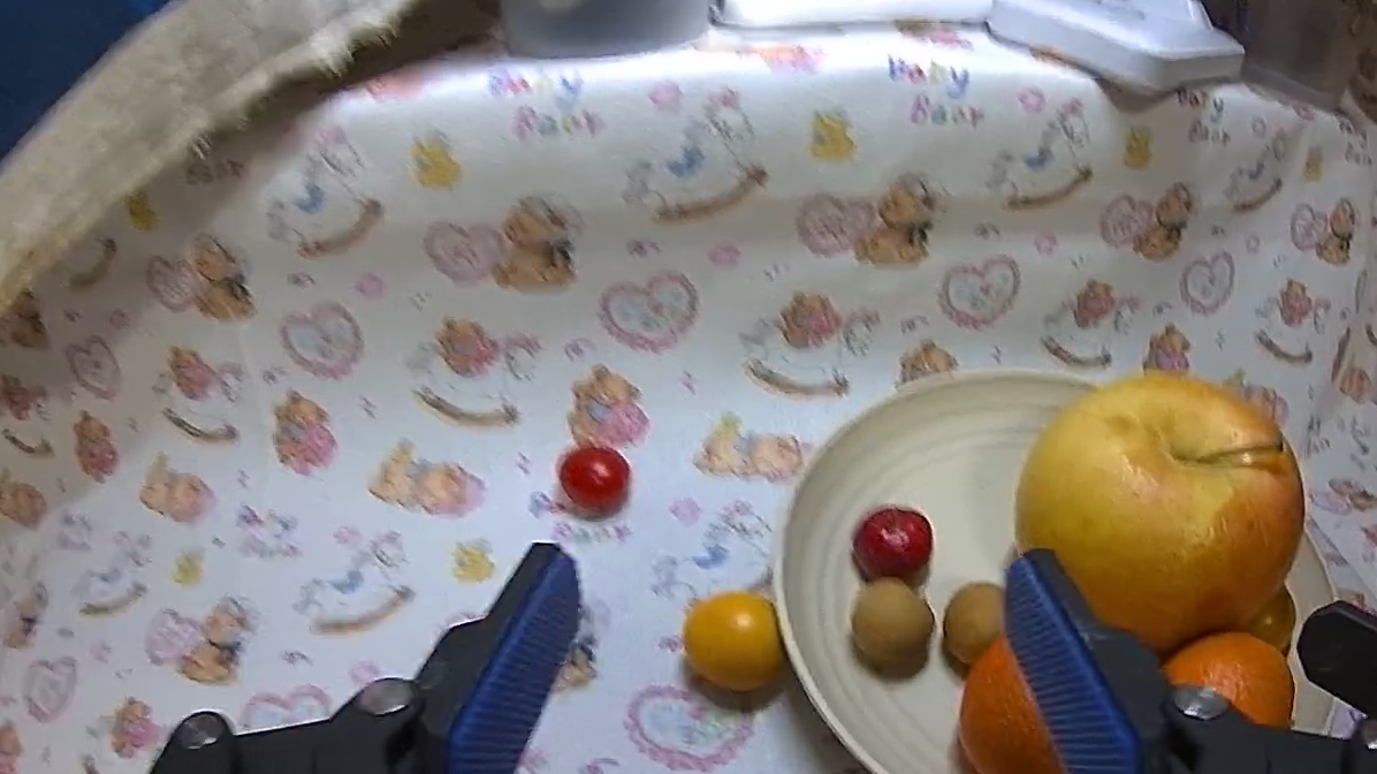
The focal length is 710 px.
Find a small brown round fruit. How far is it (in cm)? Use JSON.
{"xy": [972, 620], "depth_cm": 18.6}
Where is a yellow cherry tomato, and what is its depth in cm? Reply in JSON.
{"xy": [729, 636], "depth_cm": 18.3}
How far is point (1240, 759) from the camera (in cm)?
5.6
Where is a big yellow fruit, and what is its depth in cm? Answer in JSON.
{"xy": [1164, 491], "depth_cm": 15.7}
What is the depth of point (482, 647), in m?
0.077
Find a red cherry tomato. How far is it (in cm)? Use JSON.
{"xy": [594, 475], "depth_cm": 24.1}
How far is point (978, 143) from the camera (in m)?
0.243
